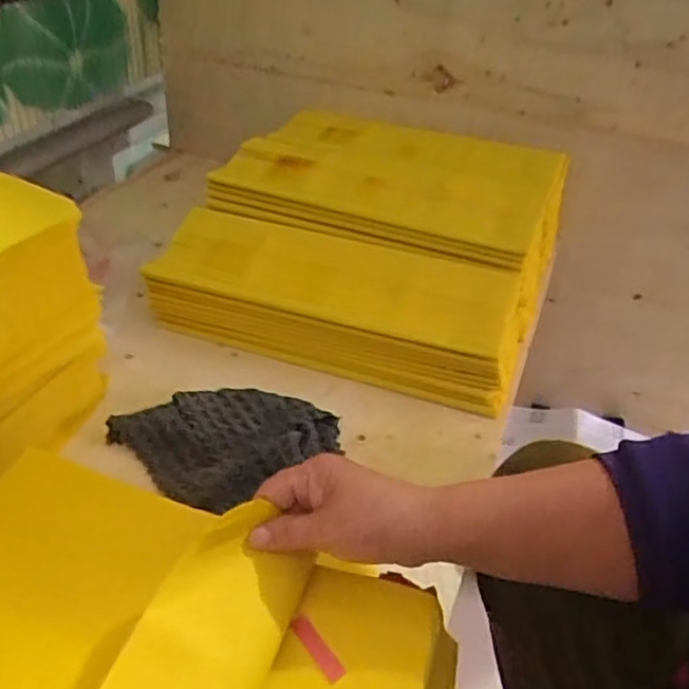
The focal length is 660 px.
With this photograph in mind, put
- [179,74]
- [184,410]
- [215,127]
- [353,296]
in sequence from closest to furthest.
[184,410], [353,296], [179,74], [215,127]

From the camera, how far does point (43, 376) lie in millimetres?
535

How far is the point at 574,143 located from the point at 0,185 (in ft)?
2.282

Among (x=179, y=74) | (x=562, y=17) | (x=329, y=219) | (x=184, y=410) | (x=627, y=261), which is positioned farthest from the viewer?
(x=179, y=74)

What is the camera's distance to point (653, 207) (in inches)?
34.60

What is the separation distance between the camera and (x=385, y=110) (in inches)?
40.32

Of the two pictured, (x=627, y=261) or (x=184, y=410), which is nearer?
(x=184, y=410)

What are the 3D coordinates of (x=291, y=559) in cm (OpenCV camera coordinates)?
(-3.3, 13.3, 40.8)

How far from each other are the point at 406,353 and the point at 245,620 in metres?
0.304

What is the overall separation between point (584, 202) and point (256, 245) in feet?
1.513

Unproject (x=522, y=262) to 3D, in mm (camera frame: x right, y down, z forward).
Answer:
(178, -82, 662)

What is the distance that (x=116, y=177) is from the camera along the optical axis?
45.92 inches

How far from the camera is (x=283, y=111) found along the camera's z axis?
110.4 cm

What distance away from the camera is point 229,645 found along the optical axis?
366mm

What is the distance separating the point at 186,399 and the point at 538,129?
606 millimetres

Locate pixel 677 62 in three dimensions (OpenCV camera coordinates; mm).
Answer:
(413, -349, 818)

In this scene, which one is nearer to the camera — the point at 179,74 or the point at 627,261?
the point at 627,261

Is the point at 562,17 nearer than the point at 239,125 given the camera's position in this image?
Yes

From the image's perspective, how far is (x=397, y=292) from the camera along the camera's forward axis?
643mm

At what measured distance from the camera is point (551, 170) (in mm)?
861

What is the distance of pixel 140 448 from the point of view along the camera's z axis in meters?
0.559

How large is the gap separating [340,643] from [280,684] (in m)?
0.041

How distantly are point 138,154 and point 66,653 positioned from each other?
0.957 metres
